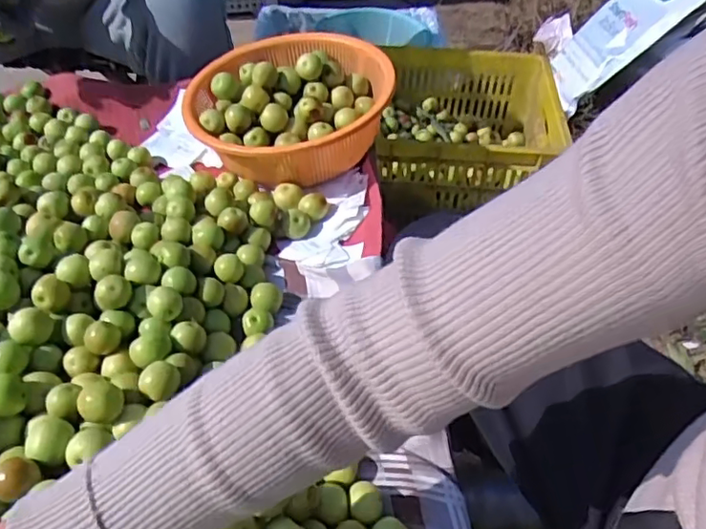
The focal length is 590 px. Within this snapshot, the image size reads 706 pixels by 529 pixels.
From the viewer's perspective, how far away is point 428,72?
129.1 centimetres

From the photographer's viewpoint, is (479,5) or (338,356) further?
(479,5)

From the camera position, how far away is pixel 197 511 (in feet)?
0.93

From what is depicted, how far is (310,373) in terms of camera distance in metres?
0.28

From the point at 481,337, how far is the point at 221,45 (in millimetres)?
937

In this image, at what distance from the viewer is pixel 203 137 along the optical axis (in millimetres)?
739

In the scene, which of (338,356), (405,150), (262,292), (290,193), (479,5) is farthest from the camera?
(479,5)

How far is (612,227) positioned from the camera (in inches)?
8.80

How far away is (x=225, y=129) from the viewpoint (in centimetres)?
77.1

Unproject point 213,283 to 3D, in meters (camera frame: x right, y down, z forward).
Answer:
(-0.140, 0.019, 0.591)

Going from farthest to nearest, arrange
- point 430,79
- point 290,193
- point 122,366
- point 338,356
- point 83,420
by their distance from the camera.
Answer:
point 430,79, point 290,193, point 122,366, point 83,420, point 338,356

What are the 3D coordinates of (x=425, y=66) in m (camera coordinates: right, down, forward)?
(0.153, -0.420, 1.270)

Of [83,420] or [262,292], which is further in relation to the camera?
[262,292]

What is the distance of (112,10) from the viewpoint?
1089 mm

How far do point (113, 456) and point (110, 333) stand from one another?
24.7 centimetres

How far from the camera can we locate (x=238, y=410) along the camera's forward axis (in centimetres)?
28.4

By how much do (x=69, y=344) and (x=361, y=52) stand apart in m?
0.53

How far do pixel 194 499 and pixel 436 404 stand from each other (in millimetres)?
125

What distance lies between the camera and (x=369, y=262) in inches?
24.24

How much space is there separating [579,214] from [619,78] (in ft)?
4.75

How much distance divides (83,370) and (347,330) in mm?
337

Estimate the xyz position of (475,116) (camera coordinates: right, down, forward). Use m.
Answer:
(0.273, -0.329, 1.337)
